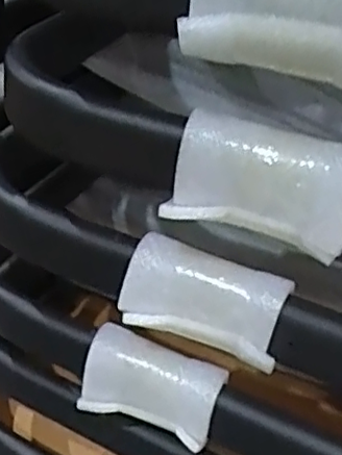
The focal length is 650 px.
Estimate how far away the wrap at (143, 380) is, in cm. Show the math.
Endpoints: (85, 362), (212, 410)
True span ≈ 8.3 cm
Apparent span = √((212 − 85)² + (410 − 362)²) = 136 px
Distance from the camera = focal length × true span ÷ apparent span = 650 × 8.3 ÷ 136 = 39.7 cm
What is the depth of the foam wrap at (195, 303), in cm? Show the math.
Endpoints: (126, 273), (275, 326)
True span ≈ 8.3 cm
Apparent span = √((275 − 126)² + (326 − 273)²) = 158 px
Distance from the camera = focal length × true span ÷ apparent span = 650 × 8.3 ÷ 158 = 34.1 cm
